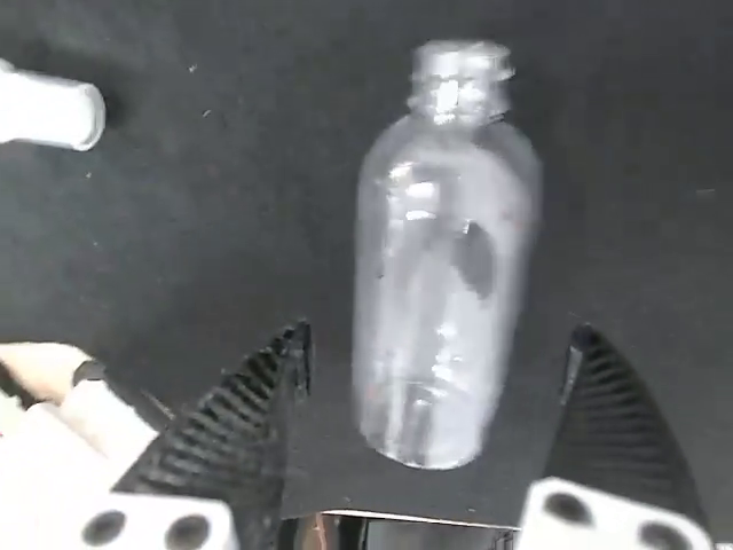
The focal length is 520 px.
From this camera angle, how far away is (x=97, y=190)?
16.0cm

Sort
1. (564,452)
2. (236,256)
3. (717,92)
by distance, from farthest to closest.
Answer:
1. (236,256)
2. (717,92)
3. (564,452)

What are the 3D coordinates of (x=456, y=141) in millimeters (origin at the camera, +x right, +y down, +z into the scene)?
(24, -32, 130)

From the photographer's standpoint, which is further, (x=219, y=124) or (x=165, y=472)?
(x=219, y=124)

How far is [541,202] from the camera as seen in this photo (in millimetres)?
144

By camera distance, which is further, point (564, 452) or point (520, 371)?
point (520, 371)

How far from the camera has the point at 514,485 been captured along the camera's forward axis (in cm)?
20.8

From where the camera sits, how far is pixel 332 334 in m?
0.177

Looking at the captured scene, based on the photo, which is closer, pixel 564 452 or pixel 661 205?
pixel 564 452

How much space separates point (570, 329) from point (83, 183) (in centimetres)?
15.7

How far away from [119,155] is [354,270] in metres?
0.077

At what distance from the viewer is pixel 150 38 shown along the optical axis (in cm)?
13.5

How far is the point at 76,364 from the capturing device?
20.2 cm

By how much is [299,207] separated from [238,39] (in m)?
0.047

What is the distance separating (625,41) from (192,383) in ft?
0.578

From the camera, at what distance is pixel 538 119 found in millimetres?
133

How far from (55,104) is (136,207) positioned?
0.037m

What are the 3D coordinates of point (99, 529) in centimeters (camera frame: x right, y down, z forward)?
(-3.8, 3.8, 7.5)

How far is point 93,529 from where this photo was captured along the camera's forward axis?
0.075 metres

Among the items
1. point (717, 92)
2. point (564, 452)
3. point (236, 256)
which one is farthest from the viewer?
point (236, 256)

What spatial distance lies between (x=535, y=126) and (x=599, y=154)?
1.8 cm

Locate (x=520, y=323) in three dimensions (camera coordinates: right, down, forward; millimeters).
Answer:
(52, 17, 165)

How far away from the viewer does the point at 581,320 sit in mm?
160
